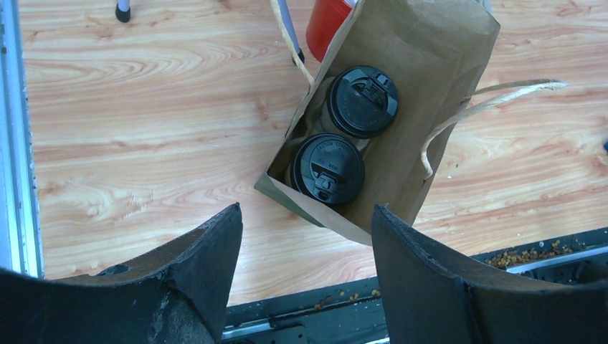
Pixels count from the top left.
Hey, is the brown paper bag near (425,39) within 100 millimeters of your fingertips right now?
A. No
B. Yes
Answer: A
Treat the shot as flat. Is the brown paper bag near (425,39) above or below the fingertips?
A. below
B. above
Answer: B
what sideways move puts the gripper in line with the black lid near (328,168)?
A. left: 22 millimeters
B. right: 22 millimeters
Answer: B
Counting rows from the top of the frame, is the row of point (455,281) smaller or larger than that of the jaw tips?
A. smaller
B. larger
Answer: B
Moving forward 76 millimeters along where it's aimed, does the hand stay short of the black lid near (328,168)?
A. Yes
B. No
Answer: A
